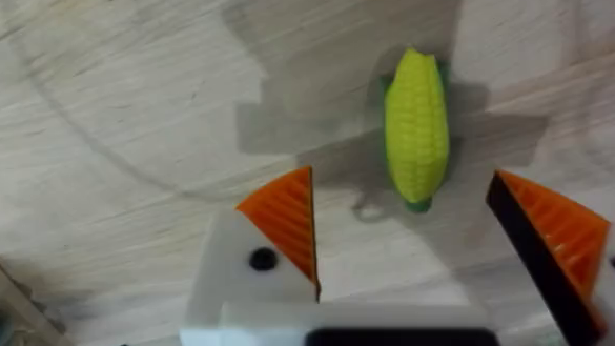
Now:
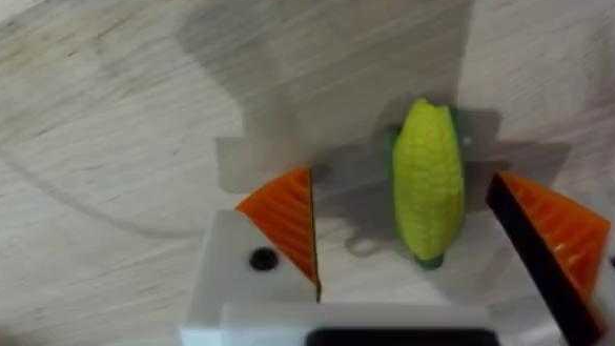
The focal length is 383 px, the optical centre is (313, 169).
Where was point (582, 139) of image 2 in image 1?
[561, 96]
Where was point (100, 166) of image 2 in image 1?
[129, 106]
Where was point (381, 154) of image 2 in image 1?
[377, 103]
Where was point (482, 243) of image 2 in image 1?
[469, 198]
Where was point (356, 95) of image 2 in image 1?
[356, 45]
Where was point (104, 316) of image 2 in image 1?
[123, 256]
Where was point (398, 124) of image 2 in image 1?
[391, 75]
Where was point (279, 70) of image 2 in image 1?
[288, 20]
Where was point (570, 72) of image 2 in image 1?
[547, 29]
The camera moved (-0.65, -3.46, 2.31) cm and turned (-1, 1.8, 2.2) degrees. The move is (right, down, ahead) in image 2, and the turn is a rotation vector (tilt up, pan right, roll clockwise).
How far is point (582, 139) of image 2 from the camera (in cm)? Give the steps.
Match in image 1: (561, 96)
Lens distortion: small
Without the rotation = (561, 96) rotated by (1, -1.8, -2.2) degrees = (542, 81)
Parallax in y = 81 − 139 = -58 px
Pixels from centre = 81 − 169 = -88 px
Depth = (focal length × move down − pixels from centre × move ahead) / parallax = (383 × (-3.46) − (-88) × 2.31) / (-58) = (-1325.18 − (-203.28)) / (-58) = -1121.9 / (-58) = 19.3 cm
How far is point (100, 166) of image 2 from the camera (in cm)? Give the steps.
Match in image 1: (129, 106)
Lens distortion: small
Without the rotation = (129, 106) rotated by (1, -1.8, -2.2) degrees = (111, 106)
Parallax in y = 106 − 166 = -60 px
Pixels from centre = 106 − 169 = -63 px
Depth = (focal length × move down − pixels from centre × move ahead) / parallax = (383 × (-3.46) − (-63) × 2.31) / (-60) = (-1325.18 − (-145.53)) / (-60) = -1179.65 / (-60) = 19.7 cm
